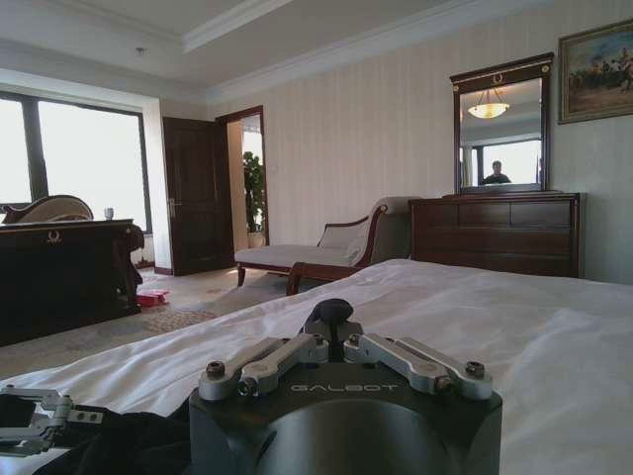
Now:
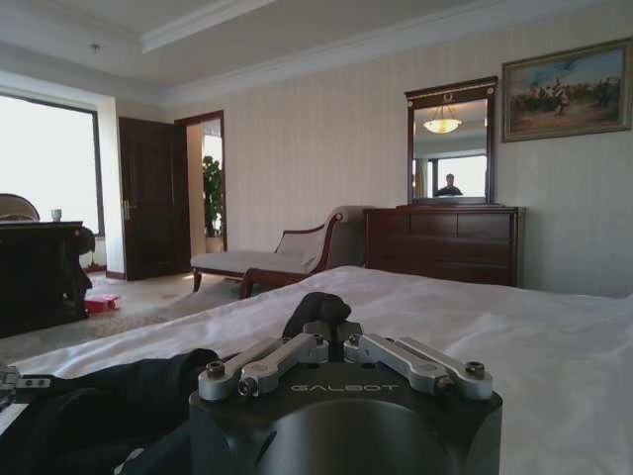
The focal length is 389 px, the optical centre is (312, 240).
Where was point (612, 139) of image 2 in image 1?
out of view
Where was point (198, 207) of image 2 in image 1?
[240, 203]
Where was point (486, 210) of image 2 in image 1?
[542, 197]
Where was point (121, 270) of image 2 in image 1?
[168, 266]
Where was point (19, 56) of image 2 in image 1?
[72, 65]
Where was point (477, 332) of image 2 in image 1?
[556, 330]
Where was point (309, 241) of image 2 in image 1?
[352, 234]
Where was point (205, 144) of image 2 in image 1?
[244, 141]
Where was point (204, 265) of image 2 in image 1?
[247, 260]
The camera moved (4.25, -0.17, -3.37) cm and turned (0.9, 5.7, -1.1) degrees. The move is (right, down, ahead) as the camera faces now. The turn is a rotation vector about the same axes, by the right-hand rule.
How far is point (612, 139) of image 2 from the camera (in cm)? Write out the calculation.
Match in image 1: out of view, so can't triangulate
Depth ~ 260.6 cm
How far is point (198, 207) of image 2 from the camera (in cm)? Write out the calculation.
Match in image 1: (240, 203)
Lens distortion: small
Corrected for the turn = (240, 203) rotated by (-0.9, -5.7, 1.1) degrees = (200, 207)
Shift in x = 200 - 198 = 2 px, too small to triangulate
Depth ~ 535.8 cm
